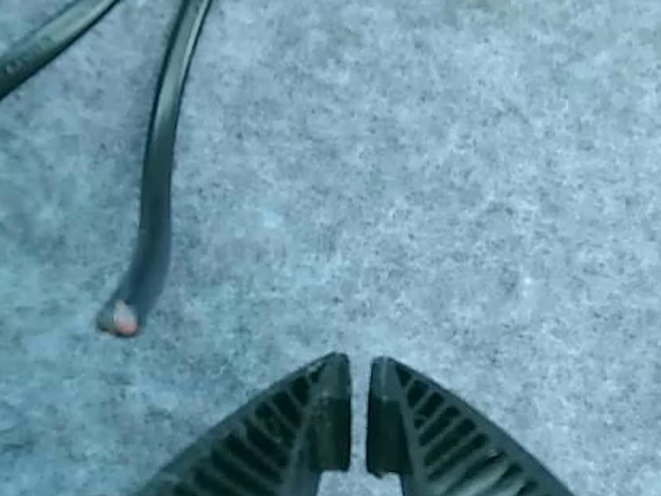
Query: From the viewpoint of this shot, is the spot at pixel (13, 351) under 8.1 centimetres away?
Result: No.
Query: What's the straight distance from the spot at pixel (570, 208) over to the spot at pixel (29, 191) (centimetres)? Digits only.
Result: 10.9
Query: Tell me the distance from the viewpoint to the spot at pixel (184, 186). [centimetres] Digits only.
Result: 14.9
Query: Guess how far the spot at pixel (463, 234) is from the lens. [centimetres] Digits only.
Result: 14.9
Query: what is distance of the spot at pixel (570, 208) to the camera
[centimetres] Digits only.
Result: 15.1
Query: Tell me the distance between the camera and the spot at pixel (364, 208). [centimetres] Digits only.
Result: 14.9
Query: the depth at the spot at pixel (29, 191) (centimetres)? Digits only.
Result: 14.7
